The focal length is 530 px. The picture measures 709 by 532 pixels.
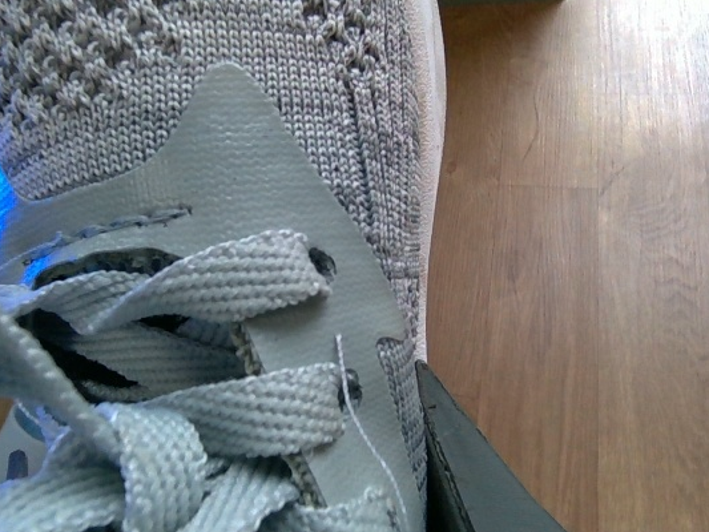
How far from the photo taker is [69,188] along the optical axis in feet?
0.246

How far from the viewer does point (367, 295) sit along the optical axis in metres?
0.075

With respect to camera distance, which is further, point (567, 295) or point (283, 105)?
point (567, 295)

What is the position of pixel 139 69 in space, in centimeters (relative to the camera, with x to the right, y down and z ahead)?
(-3.0, -2.7, 7.3)

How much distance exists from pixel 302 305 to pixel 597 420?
0.455 m

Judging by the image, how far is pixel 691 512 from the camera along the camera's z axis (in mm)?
413

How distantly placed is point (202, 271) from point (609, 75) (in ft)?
2.076

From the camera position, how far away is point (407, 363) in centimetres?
7.8

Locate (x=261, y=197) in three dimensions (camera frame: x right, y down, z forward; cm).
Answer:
(-1.3, -0.9, 7.2)

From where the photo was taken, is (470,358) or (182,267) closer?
(182,267)

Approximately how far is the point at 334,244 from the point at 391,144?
0.020 metres

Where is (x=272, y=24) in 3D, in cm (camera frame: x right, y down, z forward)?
(-1.2, -3.5, 7.6)

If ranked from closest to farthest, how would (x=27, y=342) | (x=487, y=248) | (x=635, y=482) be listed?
(x=27, y=342), (x=635, y=482), (x=487, y=248)

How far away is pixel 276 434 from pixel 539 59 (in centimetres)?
64.4

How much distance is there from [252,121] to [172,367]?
0.115 ft

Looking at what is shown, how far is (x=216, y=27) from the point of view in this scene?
0.074 meters

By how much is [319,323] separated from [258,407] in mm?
13

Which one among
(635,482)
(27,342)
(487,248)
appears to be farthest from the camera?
(487,248)

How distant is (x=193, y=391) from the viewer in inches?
2.55

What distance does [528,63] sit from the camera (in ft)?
2.005

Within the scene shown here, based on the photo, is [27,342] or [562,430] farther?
[562,430]

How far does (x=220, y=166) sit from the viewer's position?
0.234ft

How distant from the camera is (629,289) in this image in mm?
487
